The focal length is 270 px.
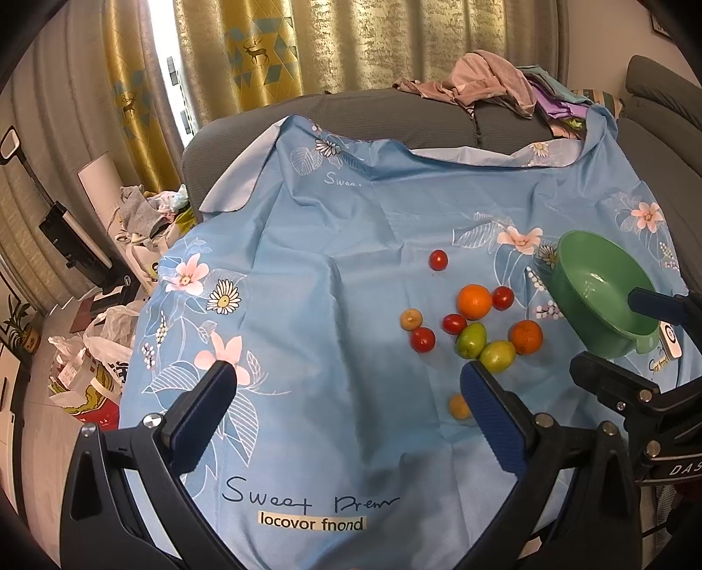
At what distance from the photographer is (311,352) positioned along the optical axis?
301mm

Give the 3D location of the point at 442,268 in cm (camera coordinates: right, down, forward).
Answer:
(13.0, -2.7, 37.6)

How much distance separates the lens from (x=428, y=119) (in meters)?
0.550

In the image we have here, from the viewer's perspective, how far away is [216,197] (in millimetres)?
551

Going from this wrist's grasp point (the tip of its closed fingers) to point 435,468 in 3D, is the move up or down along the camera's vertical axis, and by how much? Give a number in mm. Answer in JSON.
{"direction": "down", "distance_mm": 120}

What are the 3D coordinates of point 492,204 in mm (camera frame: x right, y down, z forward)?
(283, -166, 474)

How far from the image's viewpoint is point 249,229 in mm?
461

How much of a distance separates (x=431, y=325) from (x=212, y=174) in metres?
0.578

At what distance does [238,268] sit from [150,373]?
22.0 cm

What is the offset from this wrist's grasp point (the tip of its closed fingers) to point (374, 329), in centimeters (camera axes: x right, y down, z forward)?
(2.7, 1.8, 19.2)

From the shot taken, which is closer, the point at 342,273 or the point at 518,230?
the point at 342,273

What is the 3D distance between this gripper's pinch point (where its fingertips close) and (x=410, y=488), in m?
0.151

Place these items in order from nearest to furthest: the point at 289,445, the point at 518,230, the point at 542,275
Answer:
the point at 289,445, the point at 542,275, the point at 518,230

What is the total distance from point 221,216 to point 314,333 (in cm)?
41.1

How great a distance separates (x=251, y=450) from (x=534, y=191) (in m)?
0.676

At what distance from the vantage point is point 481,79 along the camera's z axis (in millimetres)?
482

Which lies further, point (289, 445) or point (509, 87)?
point (509, 87)

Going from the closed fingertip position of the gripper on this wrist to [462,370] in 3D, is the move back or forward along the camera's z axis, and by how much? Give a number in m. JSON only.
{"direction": "back", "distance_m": 0.022}

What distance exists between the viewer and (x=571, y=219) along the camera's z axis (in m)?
0.447

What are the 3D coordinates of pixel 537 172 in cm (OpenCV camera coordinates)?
(48.8, -30.1, 53.9)

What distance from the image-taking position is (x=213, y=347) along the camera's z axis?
1.027 feet

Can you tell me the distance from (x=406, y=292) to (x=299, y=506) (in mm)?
291

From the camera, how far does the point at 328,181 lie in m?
0.569

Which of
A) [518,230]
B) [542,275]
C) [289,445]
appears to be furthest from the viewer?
[518,230]

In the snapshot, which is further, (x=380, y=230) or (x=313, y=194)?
(x=313, y=194)

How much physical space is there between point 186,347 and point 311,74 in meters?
0.975

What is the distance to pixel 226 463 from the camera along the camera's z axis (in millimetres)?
213
